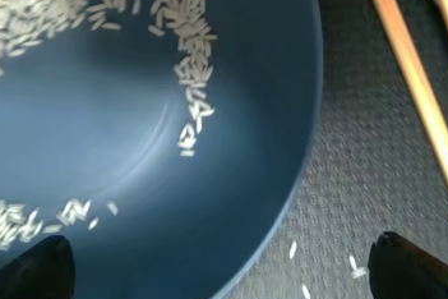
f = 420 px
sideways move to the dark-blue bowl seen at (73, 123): left: 5.8 centimetres
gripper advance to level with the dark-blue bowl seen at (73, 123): 7.4 centimetres
